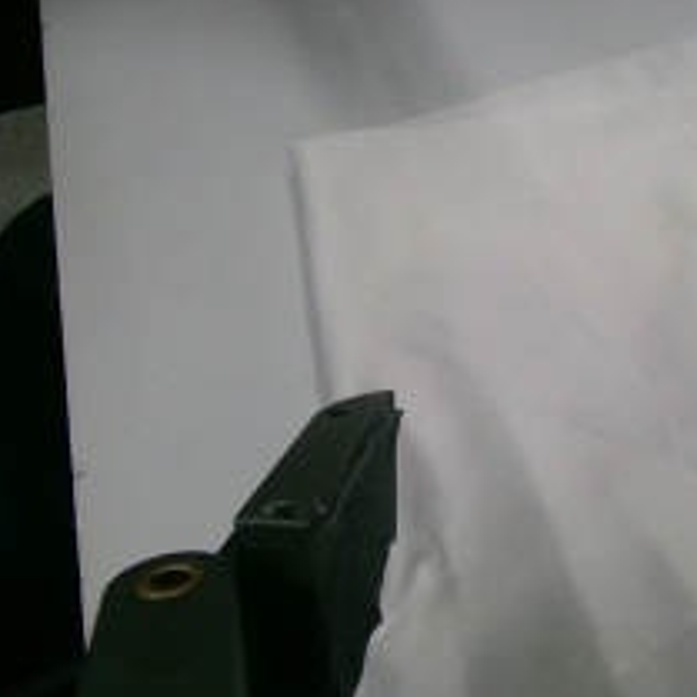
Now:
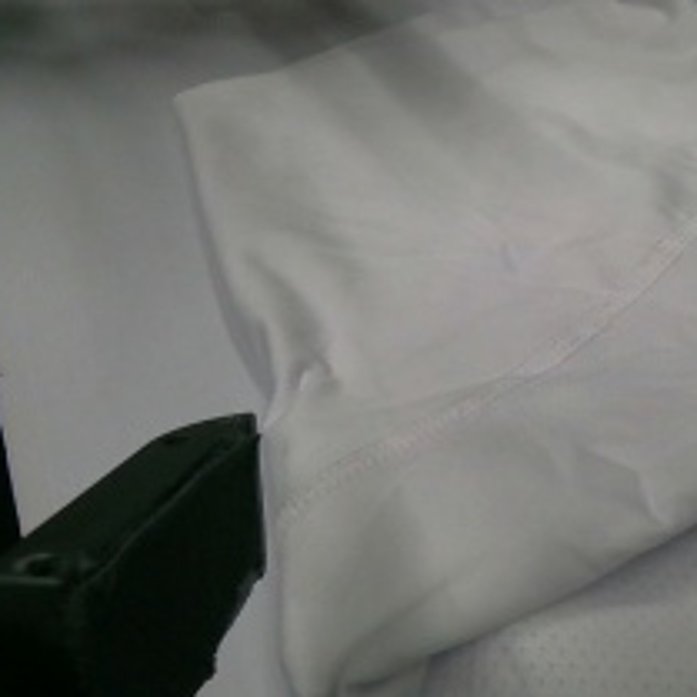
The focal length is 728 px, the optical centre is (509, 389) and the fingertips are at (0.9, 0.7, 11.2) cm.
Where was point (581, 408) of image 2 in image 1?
out of view
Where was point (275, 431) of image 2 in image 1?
[383, 652]
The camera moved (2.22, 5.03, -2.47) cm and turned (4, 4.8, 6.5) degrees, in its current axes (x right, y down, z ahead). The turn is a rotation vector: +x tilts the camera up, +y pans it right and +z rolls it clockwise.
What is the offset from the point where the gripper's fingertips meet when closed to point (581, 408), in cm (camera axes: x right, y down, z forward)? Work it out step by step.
Same point in image 1: out of view, so can't triangulate
Depth ≈ 14.4 cm
Right of the camera = (x − centre x) × depth ÷ focal length = (581 − 509) × 14.4 ÷ 728 = 1.4 cm
Down from the camera = (y − centre y) × depth ÷ focal length = (408 − 389) × 14.4 ÷ 728 = 0.4 cm
From the fingertips = (right, down, depth) − fingertips = (1.4, 0.4, 14.4) − (0.9, 0.7, 11.2) = (0.5, -0.3, 3.2) cm
Between the fingers? no
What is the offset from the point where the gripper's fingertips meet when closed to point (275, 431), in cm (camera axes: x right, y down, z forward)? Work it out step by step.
Same point in image 1: (383, 652)
Lens distortion: small
With the camera's turn undone = (383, 652) rotated by (-4, -4.8, -6.5) degrees = (350, 733)
Disparity in y = 733 − 431 = 302 px
Pixels from centre = 733 − 389 = 344 px
Depth = (focal length × move down − pixels from centre × move ahead) ÷ disparity = (728 × 5.03 − 344 × (-2.47)) ÷ 302 = (3661.84 − (-849.68)) ÷ 302 = 4511.52 ÷ 302 = 14.9 cm
Right of the camera = (x − centre x) × depth ÷ focal length = (275 − 509) × 14.9 ÷ 728 = -4.8 cm
Down from the camera = (y − centre y) × depth ÷ focal length = (431 − 389) × 14.9 ÷ 728 = 0.9 cm
From the fingertips = (right, down, depth) − fingertips = (-4.8, 0.9, 14.9) − (0.9, 0.7, 11.2) = (-5.7, 0.2, 3.7) cm
Between the fingers? no
